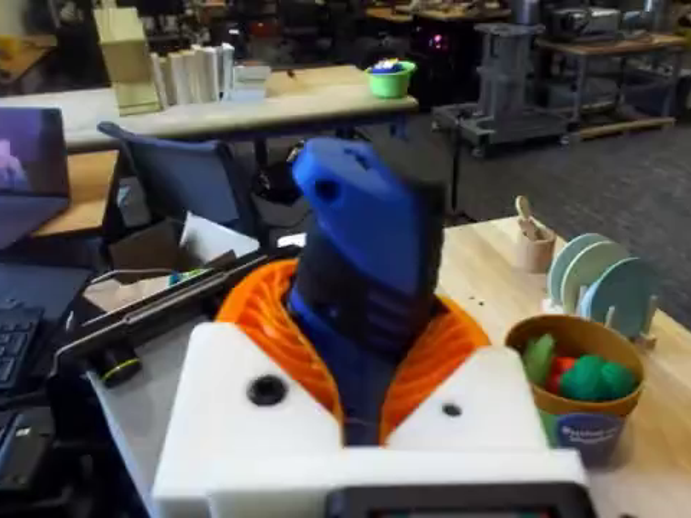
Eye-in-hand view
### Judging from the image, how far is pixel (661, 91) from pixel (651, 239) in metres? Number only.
2.40

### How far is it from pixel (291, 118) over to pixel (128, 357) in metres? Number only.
2.04

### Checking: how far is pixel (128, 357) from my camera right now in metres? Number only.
0.27

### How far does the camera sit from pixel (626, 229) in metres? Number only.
2.85

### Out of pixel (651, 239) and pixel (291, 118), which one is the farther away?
pixel (651, 239)

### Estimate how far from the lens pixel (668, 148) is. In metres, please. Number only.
3.92

